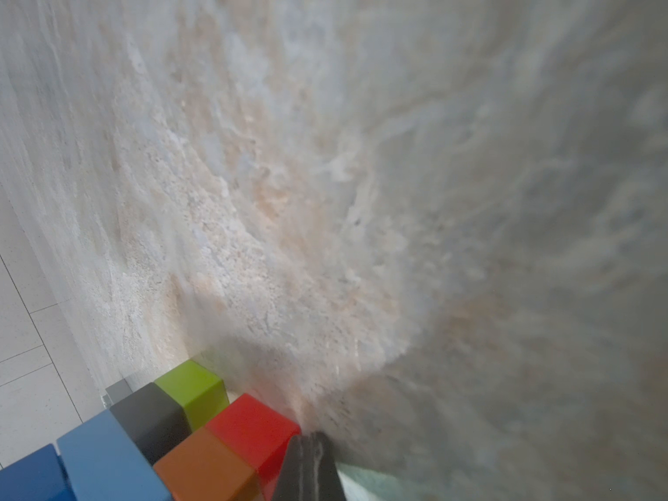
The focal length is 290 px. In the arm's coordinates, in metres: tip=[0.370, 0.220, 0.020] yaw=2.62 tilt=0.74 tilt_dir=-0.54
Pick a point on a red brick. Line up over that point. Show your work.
Red brick: pixel (253, 425)
Where the gripper would land: (307, 444)
Error right in the image ≈ -0.019 m
Error up in the image ≈ -0.001 m
Image right, in the arm's axes = (cos(yaw), sin(yaw)) = (cos(2.62), sin(2.62)) = (-0.867, 0.498)
Image up, in the arm's axes = (-sin(yaw), cos(yaw)) = (-0.498, -0.867)
Move = error right * image right + error up * image up = -0.019 * (-0.867, 0.498) + (-0.001) * (-0.498, -0.867) = (0.017, -0.009) m
Goal = tip + move = (0.370, 0.220) + (0.017, -0.009) = (0.387, 0.211) m
Distance to move = sqrt(0.017^2 + (-0.009)^2) = 0.019 m
Already lined up (within 0.02 m)? 0.019 < 0.02, so yes
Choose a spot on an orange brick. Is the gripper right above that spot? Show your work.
Orange brick: pixel (207, 473)
Where the gripper would land: (307, 444)
Error right in the image ≈ -0.016 m
Error up in the image ≈ 0.001 m
Image right, in the arm's axes = (cos(yaw), sin(yaw)) = (cos(2.62), sin(2.62)) = (-0.867, 0.498)
Image up, in the arm's axes = (-sin(yaw), cos(yaw)) = (-0.498, -0.867)
Move = error right * image right + error up * image up = -0.016 * (-0.867, 0.498) + 0.001 * (-0.498, -0.867) = (0.013, -0.009) m
Goal = tip + move = (0.370, 0.220) + (0.013, -0.009) = (0.383, 0.211) m
Distance to move = sqrt(0.013^2 + (-0.009)^2) = 0.016 m
Lined up (within 0.02 m)? 0.016 < 0.02, so yes
